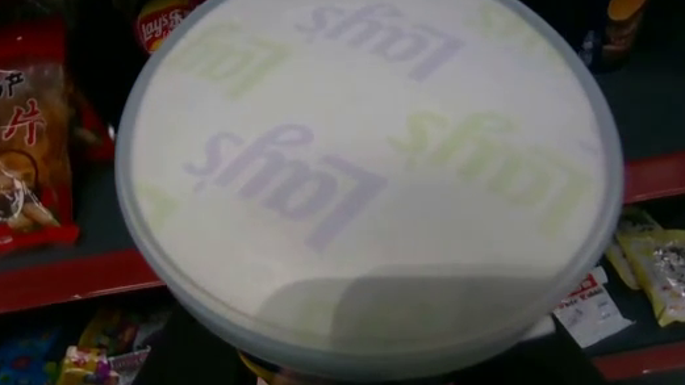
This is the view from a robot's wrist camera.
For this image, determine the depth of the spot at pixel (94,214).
Around 0.426 meters.
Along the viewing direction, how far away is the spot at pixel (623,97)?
I'd say 0.486 meters.
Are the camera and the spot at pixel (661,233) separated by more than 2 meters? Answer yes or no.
no
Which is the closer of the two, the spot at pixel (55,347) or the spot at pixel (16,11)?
The nearer one is the spot at pixel (16,11).
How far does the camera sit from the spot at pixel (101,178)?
The camera is 0.477 meters from the spot at pixel (101,178).
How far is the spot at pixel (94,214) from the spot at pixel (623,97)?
Around 0.581 meters.
